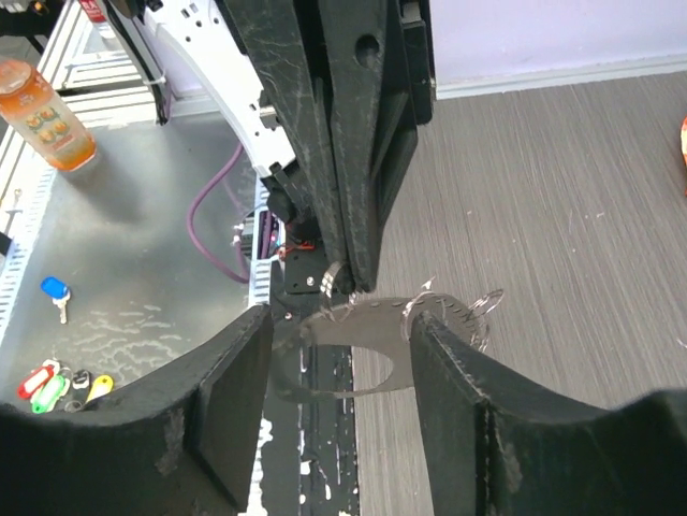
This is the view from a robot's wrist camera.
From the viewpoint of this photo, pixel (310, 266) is 603 mm away.
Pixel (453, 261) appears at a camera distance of 590 mm.
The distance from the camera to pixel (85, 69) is 884 mm.
